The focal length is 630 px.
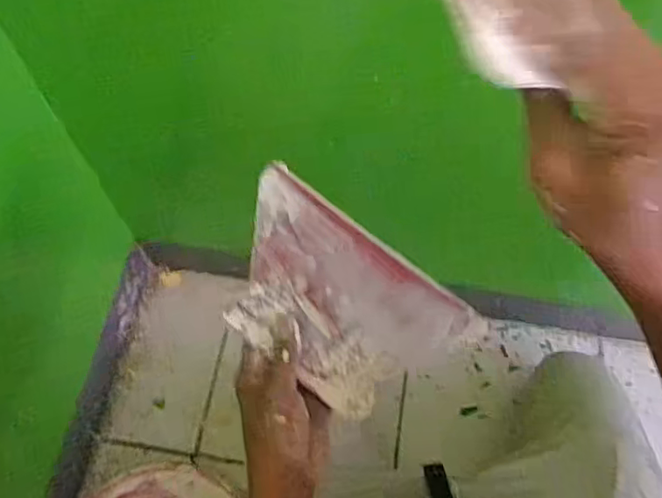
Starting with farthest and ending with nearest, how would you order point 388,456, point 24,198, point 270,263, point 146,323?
1. point 146,323
2. point 388,456
3. point 24,198
4. point 270,263

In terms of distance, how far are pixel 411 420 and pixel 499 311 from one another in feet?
0.788

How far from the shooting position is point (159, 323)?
1067 millimetres

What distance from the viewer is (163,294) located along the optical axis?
1.080 metres

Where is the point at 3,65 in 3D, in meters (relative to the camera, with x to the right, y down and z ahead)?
(-0.317, -0.178, 0.609)

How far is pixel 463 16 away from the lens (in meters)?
0.254

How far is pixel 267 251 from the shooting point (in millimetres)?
523

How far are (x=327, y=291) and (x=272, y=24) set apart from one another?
0.770 meters

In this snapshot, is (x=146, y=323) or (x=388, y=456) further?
(x=146, y=323)

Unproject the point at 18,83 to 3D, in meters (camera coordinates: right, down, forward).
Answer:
(-0.314, -0.166, 0.633)

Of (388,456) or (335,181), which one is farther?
(335,181)

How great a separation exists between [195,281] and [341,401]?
26.61 inches

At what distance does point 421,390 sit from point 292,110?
57.1 cm

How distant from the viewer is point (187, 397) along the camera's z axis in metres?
1.078

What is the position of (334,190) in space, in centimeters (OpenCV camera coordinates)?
(0.6, -11.4, 122.9)

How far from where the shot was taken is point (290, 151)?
47.83 inches

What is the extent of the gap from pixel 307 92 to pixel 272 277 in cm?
73.4

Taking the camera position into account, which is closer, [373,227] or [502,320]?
[502,320]

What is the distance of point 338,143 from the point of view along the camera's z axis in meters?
1.205

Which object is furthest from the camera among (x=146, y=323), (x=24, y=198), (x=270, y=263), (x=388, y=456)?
(x=146, y=323)

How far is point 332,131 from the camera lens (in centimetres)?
120.2

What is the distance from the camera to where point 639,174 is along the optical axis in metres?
0.280

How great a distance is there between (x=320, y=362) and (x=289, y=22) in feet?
2.643
